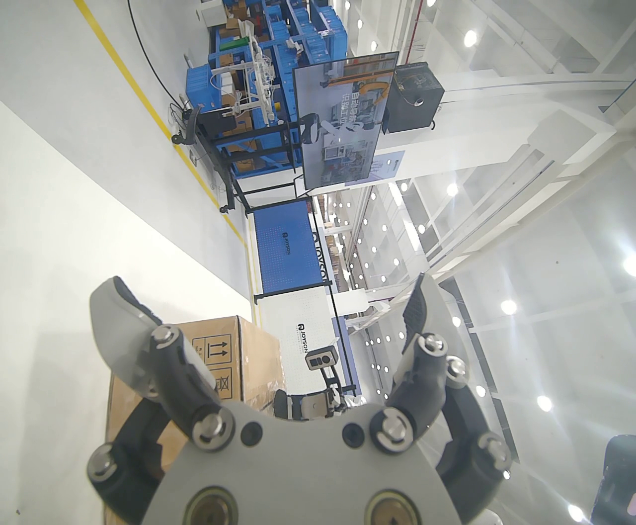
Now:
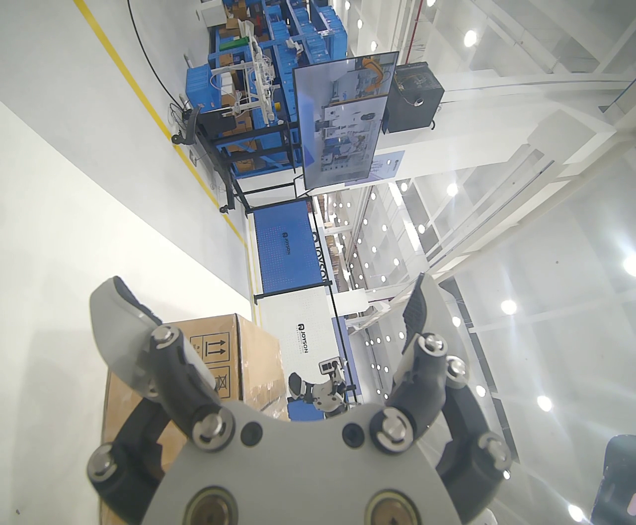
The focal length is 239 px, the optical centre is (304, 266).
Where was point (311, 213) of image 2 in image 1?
[311, 213]
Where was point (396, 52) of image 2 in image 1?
[396, 53]
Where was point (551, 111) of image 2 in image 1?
[551, 111]
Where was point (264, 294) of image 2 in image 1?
[264, 294]
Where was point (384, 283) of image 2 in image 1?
[384, 283]
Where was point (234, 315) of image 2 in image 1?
[236, 317]
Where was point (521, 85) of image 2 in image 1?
[521, 85]
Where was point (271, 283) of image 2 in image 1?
[271, 283]
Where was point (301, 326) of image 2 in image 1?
[301, 326]
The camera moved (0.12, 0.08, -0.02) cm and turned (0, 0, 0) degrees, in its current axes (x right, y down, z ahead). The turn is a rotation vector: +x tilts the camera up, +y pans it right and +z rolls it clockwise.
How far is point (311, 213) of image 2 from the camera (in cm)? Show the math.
Same point in image 1: (311, 213)
Lens distortion: small
Corrected for the turn = (311, 213) rotated by (0, 0, 0) degrees = (311, 213)
Parallax in x = 311 - 311 = 0 px, too small to triangulate
Depth ≈ 381.7 cm
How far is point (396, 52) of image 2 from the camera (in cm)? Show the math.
Same point in image 1: (396, 53)
Lens distortion: too large to triangulate
Depth ≈ 164.2 cm
